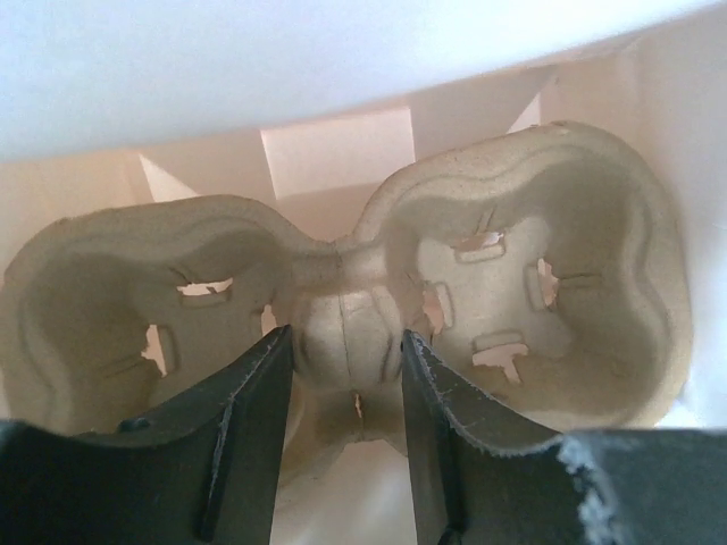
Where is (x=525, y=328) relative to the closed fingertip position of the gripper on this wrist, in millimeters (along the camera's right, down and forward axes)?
(64, -5, 13)

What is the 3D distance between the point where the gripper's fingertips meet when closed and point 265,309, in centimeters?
3.6

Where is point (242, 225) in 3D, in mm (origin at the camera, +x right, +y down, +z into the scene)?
(-37, -15, 128)

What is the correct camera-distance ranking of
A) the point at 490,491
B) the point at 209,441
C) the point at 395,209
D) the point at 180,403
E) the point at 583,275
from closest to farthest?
the point at 490,491 < the point at 209,441 < the point at 180,403 < the point at 395,209 < the point at 583,275

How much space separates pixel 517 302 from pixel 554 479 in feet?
0.414

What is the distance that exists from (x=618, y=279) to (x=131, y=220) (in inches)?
5.83

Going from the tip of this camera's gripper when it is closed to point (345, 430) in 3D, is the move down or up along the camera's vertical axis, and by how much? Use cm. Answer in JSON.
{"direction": "down", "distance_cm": 2.8}

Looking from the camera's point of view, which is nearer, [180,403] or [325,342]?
[180,403]

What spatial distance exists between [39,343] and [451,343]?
13.6 centimetres

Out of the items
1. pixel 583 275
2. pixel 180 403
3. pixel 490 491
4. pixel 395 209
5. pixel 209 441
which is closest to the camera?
pixel 490 491

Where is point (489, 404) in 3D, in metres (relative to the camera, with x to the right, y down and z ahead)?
(0.024, 0.027, 0.091)

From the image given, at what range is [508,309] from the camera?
0.521 feet

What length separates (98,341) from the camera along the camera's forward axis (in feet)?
0.496

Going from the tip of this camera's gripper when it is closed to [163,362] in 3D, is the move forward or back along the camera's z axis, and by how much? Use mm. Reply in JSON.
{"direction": "forward", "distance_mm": 21}

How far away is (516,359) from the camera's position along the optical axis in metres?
0.162

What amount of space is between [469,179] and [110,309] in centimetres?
12.7

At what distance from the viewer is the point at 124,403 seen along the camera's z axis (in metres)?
0.158

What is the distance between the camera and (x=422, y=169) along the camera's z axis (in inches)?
4.97

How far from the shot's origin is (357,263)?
5.08 inches

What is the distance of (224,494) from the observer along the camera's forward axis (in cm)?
7.3

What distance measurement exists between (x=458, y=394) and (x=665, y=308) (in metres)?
0.081

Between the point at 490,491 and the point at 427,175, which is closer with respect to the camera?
the point at 490,491

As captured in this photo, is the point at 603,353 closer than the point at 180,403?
No

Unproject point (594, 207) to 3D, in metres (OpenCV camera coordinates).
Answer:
(0.070, -0.021, 0.137)

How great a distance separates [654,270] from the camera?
5.24 inches

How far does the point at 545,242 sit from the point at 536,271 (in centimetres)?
1.1

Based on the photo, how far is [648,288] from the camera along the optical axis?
134 millimetres
